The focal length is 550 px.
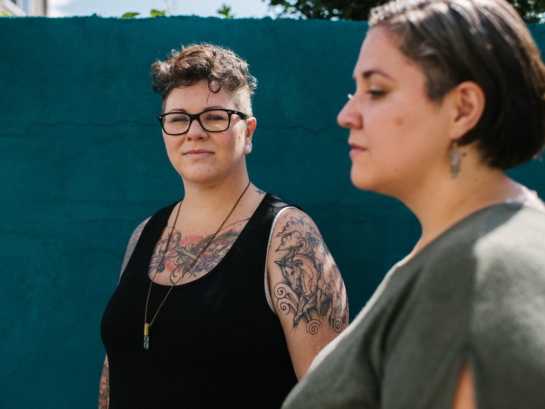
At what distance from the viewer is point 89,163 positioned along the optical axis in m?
3.05

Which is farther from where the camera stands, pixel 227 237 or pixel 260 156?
pixel 260 156

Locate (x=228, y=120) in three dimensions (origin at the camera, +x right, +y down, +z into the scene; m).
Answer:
(-0.19, -0.36, 2.35)

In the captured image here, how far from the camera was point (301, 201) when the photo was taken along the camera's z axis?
9.71 ft

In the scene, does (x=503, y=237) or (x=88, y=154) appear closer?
(x=503, y=237)

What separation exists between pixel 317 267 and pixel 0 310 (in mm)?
1922

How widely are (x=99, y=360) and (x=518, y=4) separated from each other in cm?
384

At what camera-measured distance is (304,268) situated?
206 cm

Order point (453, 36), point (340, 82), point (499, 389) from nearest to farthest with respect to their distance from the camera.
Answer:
point (499, 389), point (453, 36), point (340, 82)

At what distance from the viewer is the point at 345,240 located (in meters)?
2.92

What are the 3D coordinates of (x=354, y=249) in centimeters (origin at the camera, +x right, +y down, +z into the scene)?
(43, 24, 291)

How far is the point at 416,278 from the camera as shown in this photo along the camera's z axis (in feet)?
3.32

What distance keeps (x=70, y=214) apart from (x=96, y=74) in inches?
31.1

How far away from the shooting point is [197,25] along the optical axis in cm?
304

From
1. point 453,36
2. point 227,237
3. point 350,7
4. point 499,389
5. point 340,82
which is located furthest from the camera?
point 350,7

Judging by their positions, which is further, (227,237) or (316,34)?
(316,34)

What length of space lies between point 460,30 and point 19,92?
106 inches

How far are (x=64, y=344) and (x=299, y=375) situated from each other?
1595mm

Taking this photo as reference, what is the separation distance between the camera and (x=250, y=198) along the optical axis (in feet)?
7.79

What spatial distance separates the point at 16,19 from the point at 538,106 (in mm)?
2889

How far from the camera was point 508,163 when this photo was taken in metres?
1.13

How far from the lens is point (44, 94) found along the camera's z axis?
3060mm

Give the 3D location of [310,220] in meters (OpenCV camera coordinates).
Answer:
(0.15, 0.06, 2.21)
